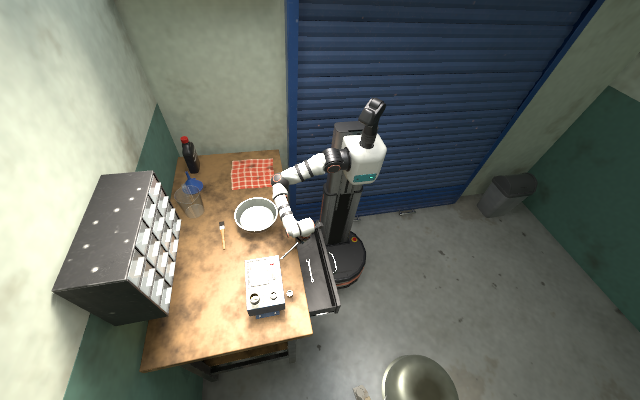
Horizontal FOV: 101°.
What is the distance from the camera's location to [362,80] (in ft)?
5.208

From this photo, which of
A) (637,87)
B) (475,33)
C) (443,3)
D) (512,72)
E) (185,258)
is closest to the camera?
(185,258)

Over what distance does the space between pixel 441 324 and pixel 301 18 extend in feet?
7.343

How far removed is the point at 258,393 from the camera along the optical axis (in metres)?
1.667

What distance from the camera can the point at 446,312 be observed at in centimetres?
209.1

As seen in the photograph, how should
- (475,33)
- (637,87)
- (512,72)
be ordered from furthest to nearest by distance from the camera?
(637,87), (512,72), (475,33)

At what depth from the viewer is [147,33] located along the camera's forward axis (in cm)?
122.2

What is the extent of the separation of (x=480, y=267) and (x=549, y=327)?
61.5 cm

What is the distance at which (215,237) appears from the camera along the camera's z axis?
1.344m

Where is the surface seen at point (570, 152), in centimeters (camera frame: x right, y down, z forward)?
(231.6, -43.9, 243.7)

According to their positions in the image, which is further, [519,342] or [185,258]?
[519,342]

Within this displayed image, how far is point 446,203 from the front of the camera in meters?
2.806

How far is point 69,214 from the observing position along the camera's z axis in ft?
2.374

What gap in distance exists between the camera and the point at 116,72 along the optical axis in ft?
3.498

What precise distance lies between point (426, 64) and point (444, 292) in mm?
1747

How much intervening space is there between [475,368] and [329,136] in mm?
1927

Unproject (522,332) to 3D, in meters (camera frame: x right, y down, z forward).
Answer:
(1.565, 1.024, 2.037)

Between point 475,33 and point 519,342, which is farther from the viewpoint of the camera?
point 519,342

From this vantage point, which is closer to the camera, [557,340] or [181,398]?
[181,398]

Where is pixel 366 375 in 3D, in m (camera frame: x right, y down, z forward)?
(0.313, 1.182, 1.775)

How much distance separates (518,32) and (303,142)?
1.459m

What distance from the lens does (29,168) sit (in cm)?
61.6

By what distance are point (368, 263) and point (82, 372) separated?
1.932 meters
